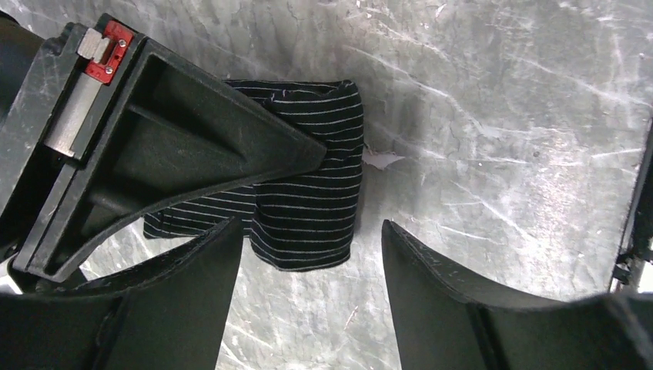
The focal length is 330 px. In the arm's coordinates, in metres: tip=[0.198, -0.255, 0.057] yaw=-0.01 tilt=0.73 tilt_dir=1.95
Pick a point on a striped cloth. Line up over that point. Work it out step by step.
Striped cloth: pixel (296, 211)
Where the gripper would land: (320, 218)
Gap right in the image ≈ -0.012 m
Gap up in the image ≈ 0.004 m
Image right, in the arm's axes = (cos(yaw), sin(yaw)) = (cos(-0.01), sin(-0.01)) = (1.000, -0.010)
Image up, in the arm's axes = (-sin(yaw), cos(yaw)) = (0.010, 1.000)
Move = gap right × image right + gap up × image up = -0.012 × (1.000, -0.010) + 0.004 × (0.010, 1.000) = (-0.012, 0.004) m
Target = tip + move = (0.198, -0.255) + (-0.012, 0.004) = (0.186, -0.251) m
Length of the move = √((-0.012)² + 0.004²) = 0.013 m
Lined up to begin with (within 0.02 m)? 0.013 < 0.02, so yes
